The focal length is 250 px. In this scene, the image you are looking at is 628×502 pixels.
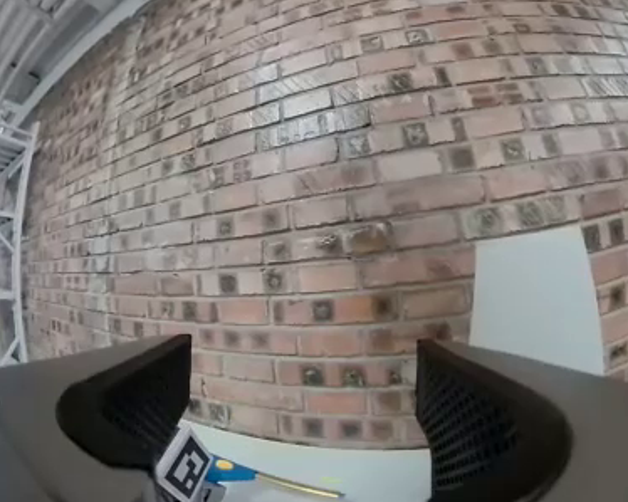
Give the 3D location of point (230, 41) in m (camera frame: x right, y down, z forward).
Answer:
(-0.246, -0.610, 0.568)

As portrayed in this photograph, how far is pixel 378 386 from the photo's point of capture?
455 millimetres

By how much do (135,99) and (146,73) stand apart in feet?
0.37

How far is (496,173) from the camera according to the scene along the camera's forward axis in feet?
1.32

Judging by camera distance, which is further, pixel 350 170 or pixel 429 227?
pixel 350 170

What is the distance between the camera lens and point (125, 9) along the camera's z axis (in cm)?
78.6

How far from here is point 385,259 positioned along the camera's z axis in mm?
457

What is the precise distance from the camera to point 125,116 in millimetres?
678

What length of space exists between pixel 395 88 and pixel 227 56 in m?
0.49

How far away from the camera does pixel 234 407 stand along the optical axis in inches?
21.18

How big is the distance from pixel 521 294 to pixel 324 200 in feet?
1.17

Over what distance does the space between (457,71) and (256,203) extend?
1.726 ft

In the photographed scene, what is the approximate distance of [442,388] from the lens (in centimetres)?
7.5

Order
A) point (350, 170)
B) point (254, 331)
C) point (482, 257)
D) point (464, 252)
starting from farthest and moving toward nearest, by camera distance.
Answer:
point (254, 331) → point (350, 170) → point (464, 252) → point (482, 257)

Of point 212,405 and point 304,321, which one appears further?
point 212,405

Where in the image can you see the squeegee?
[277, 481]

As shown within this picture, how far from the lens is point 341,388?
0.47m

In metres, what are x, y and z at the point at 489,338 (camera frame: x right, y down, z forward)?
(0.202, 0.107, 0.264)
